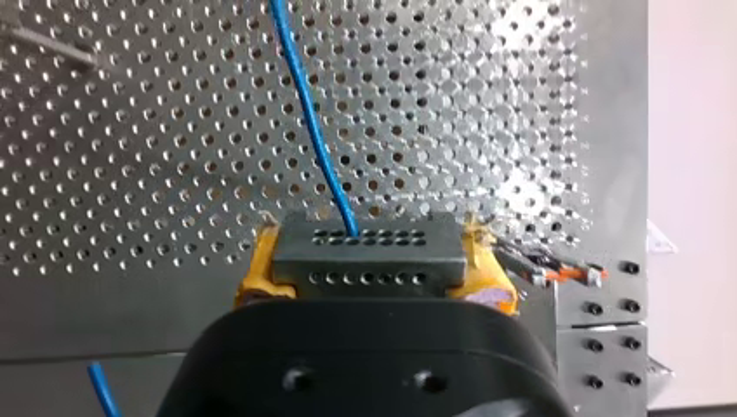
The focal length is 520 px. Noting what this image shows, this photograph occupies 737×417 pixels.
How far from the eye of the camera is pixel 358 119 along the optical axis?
0.39 meters

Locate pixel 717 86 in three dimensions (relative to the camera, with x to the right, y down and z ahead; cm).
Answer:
(27.8, -10.2, 41.4)

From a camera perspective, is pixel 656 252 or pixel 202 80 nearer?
pixel 202 80

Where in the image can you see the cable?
[305,105]

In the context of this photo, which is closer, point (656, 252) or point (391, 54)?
point (391, 54)

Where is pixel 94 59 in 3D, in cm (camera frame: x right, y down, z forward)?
(-19.7, -11.2, 37.8)

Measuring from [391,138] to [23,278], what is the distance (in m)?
0.30

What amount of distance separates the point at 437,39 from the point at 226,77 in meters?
0.16

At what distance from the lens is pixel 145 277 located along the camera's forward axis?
397 mm

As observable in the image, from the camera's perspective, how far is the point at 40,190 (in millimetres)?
387

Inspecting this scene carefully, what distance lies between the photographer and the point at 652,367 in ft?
1.40

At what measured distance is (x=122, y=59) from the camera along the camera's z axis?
0.38 m

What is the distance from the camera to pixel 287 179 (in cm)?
39.3

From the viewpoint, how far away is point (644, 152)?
0.40 metres

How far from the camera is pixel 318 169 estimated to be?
393mm

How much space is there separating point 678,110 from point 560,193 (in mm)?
119

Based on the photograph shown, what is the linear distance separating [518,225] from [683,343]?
0.18 metres

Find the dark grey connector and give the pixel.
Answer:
(365, 252)
